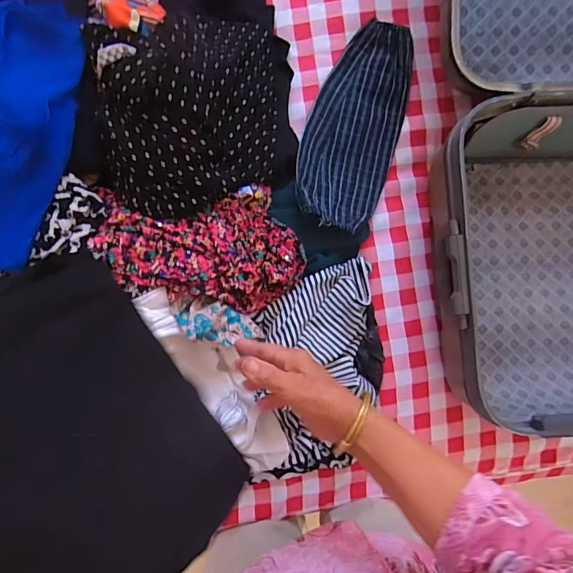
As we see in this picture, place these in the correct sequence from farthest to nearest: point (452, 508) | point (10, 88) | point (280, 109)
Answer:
point (280, 109) > point (10, 88) > point (452, 508)

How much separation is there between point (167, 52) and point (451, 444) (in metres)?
0.68

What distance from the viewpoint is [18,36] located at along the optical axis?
0.52m

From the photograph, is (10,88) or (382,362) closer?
(10,88)

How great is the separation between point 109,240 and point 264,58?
1.108 feet

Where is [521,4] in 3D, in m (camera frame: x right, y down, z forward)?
(0.338, -0.407, 0.607)

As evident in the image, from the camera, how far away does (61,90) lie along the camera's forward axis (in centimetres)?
52.6

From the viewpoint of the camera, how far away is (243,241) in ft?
1.93

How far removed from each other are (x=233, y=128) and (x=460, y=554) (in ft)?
1.76

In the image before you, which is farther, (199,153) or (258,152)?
(258,152)

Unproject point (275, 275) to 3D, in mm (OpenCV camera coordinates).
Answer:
(-16, -16, 580)

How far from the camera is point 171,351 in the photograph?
53.7 centimetres

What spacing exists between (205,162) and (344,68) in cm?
27.9

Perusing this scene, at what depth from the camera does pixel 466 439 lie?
0.66 meters

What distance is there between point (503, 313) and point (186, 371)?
474mm

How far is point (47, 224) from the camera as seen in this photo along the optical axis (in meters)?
0.53

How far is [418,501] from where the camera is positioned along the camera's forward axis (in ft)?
1.09

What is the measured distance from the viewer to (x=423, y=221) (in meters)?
0.66

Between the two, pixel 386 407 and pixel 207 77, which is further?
pixel 386 407

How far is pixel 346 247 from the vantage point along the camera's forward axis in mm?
618

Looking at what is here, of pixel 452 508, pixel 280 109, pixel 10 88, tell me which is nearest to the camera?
pixel 452 508

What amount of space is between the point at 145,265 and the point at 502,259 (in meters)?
0.53

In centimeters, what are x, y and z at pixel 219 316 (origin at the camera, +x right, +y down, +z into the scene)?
(-8.7, 3.9, 55.0)
